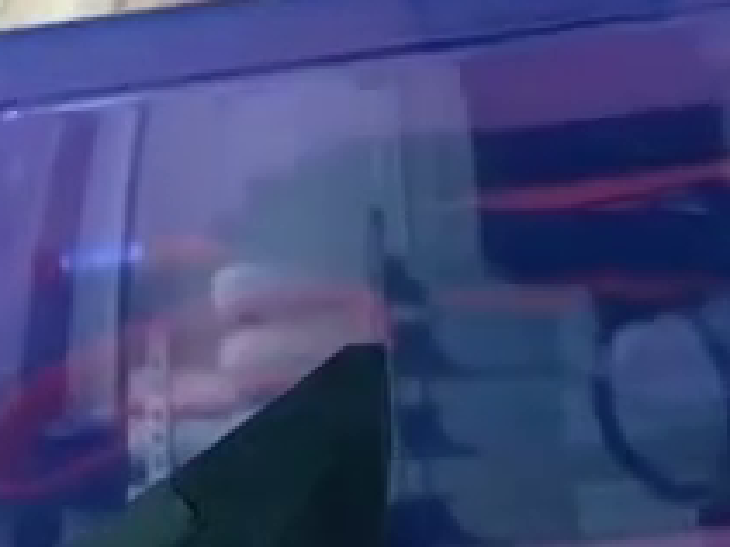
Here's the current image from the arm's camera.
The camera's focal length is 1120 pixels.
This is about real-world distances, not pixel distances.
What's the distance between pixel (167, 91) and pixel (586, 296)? 6.7 centimetres.
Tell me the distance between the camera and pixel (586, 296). 14.2 centimetres.
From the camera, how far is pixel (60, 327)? 14.8 centimetres.
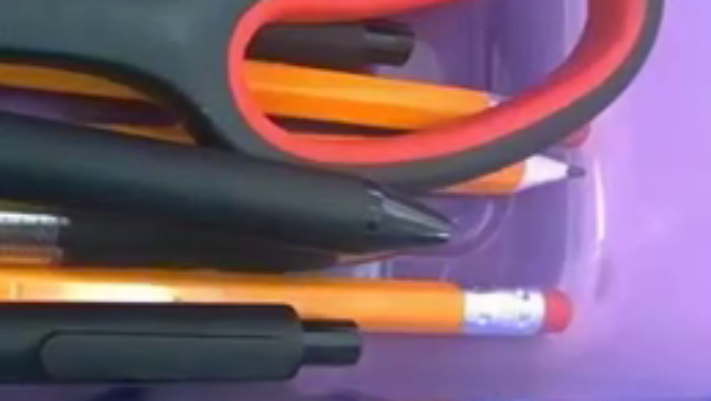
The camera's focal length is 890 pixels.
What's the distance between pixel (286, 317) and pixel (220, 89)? 2.3 centimetres.
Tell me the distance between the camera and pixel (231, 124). 8.4 centimetres.
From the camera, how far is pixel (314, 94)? 9.4 centimetres.
